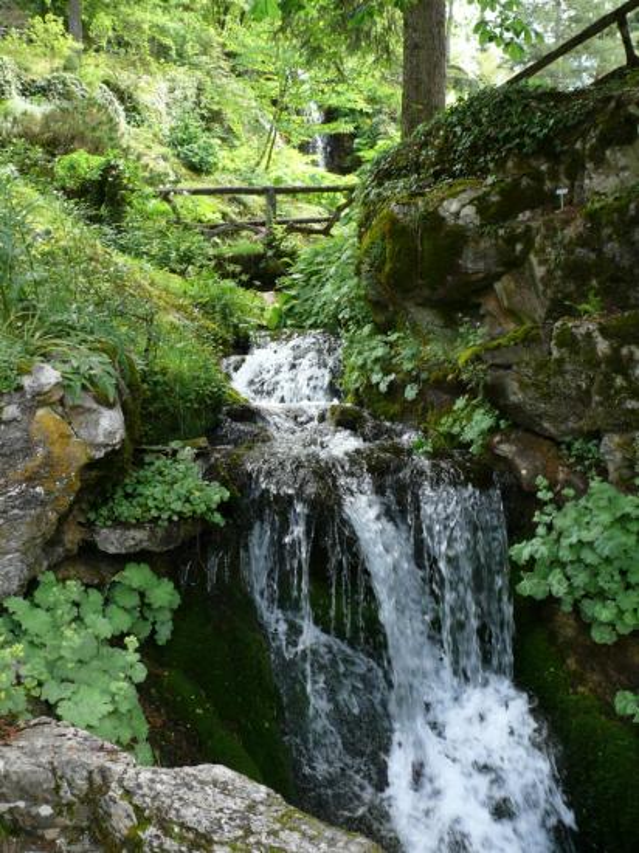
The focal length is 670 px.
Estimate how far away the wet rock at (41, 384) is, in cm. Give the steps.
Opposite edges: (21, 381), (62, 381)
Physical size ≈ 26.9 cm
Size in the image = 62 - 21 = 41 px
Depth = focal length · physical size / size in the image = 670 · 26.9 / 41 = 439.6 cm
